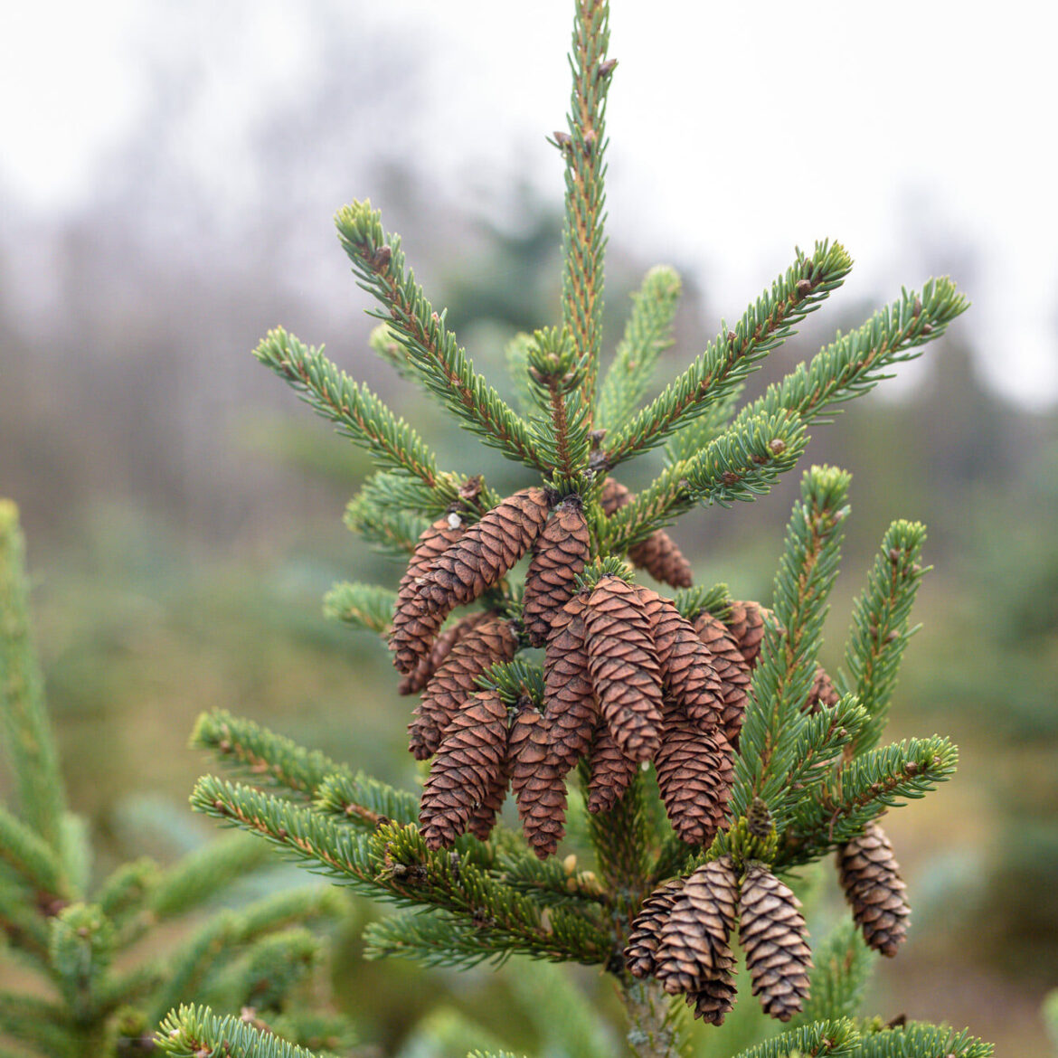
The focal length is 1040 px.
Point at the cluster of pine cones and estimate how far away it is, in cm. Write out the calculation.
Position in the image: (586, 676)
Endpoints: (399, 599), (732, 752)
Span in the image = sqrt((732 - 399)^2 + (752 - 599)^2) = 366 px
Actual span ≈ 10.1 cm
Distance from the camera = focal length * actual span / span in the image = 1040 * 10.1 / 366 = 28.7 cm
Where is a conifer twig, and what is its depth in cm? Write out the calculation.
Position in the image: (428, 335)
Endpoints: (341, 210), (537, 467)
Span in the image = sqrt((537 - 341)^2 + (467 - 210)^2) = 323 px
Actual span ≈ 9.3 cm
Distance from the camera = focal length * actual span / span in the image = 1040 * 9.3 / 323 = 29.9 cm
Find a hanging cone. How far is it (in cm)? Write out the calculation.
Position in the image: (570, 686)
Endpoints: (565, 773), (573, 596)
Span in the image = sqrt((573 - 565)^2 + (773 - 596)^2) = 177 px
Actual span ≈ 4.8 cm
Distance from the camera = focal length * actual span / span in the image = 1040 * 4.8 / 177 = 28.2 cm
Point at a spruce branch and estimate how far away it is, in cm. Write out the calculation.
Position in the image: (791, 647)
Endpoints: (744, 813), (829, 467)
Span in the image = sqrt((829 - 744)^2 + (813 - 467)^2) = 356 px
Actual span ≈ 9.8 cm
Distance from the camera = focal length * actual span / span in the image = 1040 * 9.8 / 356 = 28.6 cm
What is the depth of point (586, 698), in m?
0.28
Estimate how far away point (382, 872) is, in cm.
28.8
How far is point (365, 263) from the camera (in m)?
0.29
